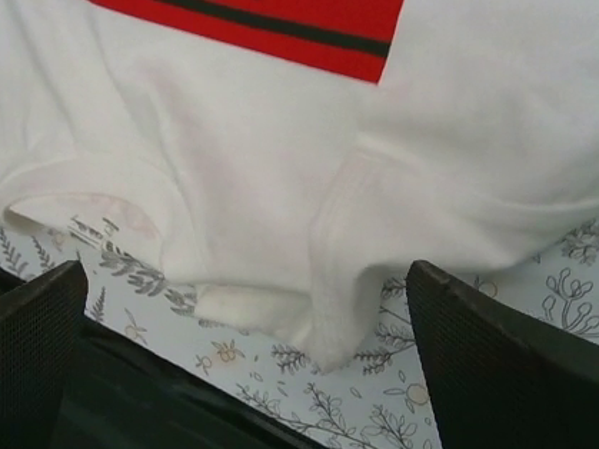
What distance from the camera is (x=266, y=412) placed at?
0.278 m

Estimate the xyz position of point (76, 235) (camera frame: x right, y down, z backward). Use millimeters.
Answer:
(-118, 6, -289)

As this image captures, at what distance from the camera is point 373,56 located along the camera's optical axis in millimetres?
224

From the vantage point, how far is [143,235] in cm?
26.4

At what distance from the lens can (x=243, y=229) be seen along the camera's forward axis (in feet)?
0.812

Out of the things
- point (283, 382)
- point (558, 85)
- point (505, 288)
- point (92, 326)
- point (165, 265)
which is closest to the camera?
point (558, 85)

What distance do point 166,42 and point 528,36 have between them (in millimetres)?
162

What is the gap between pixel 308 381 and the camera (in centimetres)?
26.5

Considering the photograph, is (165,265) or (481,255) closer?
(481,255)

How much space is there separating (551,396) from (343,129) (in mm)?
168

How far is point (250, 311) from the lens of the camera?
270mm

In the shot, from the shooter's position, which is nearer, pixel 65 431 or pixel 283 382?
pixel 283 382

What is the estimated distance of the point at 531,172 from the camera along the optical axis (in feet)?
0.681

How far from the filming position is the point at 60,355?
0.124m

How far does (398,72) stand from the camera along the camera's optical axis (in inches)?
8.73

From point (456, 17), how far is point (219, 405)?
0.699 feet

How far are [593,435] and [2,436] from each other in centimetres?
9.2

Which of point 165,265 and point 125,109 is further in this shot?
point 125,109

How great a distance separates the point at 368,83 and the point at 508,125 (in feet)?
0.182

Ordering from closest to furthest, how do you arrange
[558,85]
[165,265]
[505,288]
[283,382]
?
1. [558,85]
2. [505,288]
3. [165,265]
4. [283,382]

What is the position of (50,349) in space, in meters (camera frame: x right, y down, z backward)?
(-0.054, 0.027, -0.118)

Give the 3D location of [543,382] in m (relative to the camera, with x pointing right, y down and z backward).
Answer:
(0.034, 0.022, -0.083)

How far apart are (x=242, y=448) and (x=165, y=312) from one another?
0.080 meters
